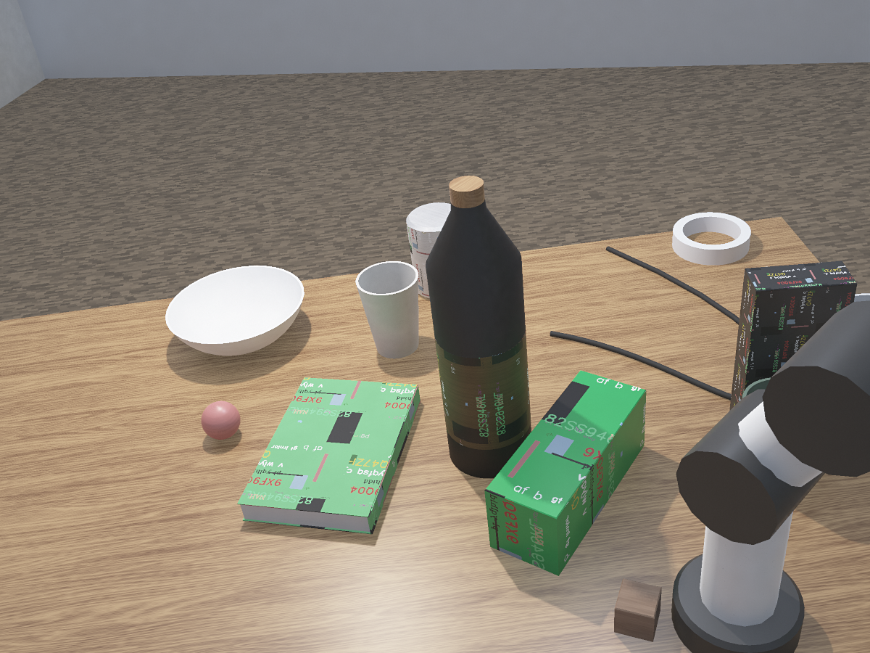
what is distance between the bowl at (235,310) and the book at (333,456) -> About 0.358 m.
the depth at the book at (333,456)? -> About 0.949 m.
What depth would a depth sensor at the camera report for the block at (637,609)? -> About 0.749 m.
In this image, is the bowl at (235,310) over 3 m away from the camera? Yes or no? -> No.
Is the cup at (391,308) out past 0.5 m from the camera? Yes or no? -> Yes.
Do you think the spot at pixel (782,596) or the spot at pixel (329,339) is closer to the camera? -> The spot at pixel (782,596).
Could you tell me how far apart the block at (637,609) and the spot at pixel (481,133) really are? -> About 3.273 m.
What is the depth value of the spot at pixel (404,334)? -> About 1.094 m.
